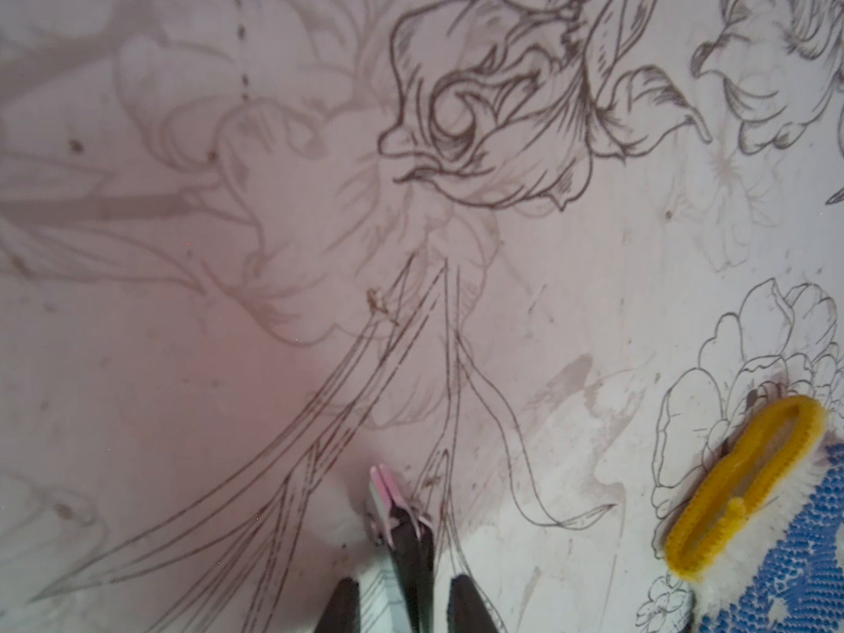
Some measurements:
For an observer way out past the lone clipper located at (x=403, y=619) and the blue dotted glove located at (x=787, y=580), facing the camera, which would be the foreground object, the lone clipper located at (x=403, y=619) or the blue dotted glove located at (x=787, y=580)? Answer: The blue dotted glove.
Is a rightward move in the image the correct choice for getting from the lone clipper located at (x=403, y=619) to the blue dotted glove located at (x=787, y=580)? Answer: Yes.
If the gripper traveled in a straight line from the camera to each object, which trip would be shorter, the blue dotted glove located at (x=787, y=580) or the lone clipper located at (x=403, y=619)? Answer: The lone clipper.
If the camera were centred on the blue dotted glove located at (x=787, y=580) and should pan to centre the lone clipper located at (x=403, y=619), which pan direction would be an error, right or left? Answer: Right.
